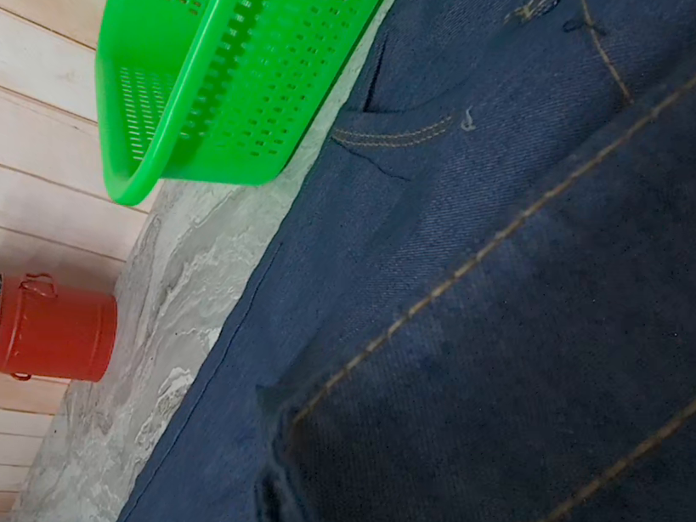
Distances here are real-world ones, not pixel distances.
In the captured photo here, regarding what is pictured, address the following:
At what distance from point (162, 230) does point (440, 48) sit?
1.115ft

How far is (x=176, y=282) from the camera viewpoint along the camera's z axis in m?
0.468

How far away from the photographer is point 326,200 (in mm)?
303

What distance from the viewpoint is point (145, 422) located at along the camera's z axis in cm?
46.2

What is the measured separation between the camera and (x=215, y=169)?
32.6 centimetres

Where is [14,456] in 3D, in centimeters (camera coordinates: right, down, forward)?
(-48.5, 26.4, 77.0)

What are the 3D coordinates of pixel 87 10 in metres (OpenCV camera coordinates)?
(-0.225, -0.201, 0.458)

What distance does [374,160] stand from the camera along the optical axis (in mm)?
286

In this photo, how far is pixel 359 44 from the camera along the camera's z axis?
32.6 centimetres

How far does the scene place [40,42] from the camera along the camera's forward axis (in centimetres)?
45.9

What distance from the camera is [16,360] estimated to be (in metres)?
0.511

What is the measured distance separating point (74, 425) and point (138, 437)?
208 mm

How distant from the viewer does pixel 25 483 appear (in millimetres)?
750

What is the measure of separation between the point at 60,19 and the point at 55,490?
1.581 feet

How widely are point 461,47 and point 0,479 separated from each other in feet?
2.863

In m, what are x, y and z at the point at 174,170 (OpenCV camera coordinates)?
(-0.099, -0.048, 0.309)

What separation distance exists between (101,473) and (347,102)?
1.367 feet
